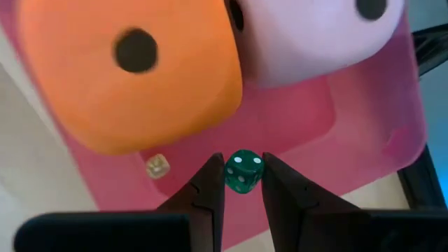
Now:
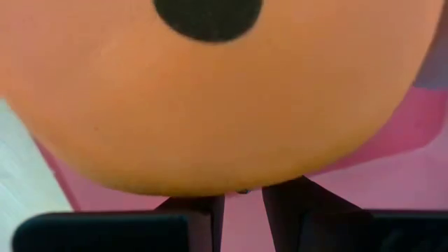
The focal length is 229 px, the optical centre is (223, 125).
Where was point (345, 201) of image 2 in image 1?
on the gripper
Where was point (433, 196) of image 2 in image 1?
[344, 168]
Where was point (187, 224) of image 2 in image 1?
on the gripper
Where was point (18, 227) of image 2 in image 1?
on the gripper
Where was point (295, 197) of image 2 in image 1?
on the gripper
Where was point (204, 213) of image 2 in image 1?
on the gripper
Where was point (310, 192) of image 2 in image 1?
on the gripper
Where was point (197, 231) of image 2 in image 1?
on the gripper
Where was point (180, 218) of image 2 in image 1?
on the gripper
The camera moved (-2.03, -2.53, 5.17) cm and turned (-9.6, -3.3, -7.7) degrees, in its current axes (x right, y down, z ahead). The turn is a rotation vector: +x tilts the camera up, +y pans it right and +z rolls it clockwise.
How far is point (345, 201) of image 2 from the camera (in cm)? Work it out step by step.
Match in image 1: it moves with the camera, so can't triangulate
Estimated depth: about 6.3 cm
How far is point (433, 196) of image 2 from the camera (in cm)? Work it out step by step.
Match in image 1: (344, 168)
Lens distortion: small
With the camera's turn undone = (344, 168) rotated by (9.6, 3.3, 7.7) degrees = (354, 147)
Shift in x = 354 - 433 = -79 px
Pixels from centre = 354 - 223 = 131 px
Depth = (focal length * move right - pixels from centre * move ahead) / shift = (229 * (-2.03) - 131 * 5.17) / (-79) = (-464.87 - 677.27) / (-79) = -1142.14 / (-79) = 14.5 cm
